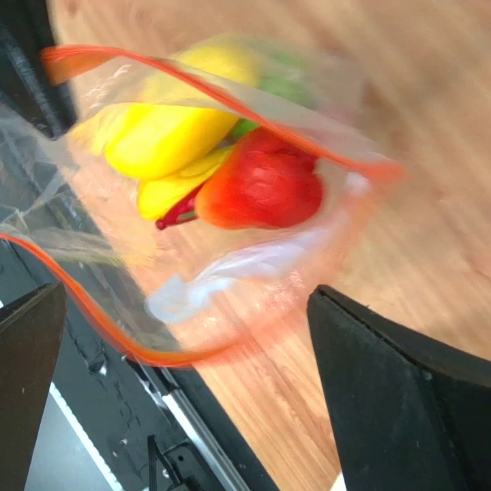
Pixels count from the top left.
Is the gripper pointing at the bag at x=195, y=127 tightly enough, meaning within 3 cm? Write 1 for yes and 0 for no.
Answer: 0
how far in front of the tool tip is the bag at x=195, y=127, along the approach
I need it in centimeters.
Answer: About 15.9 cm
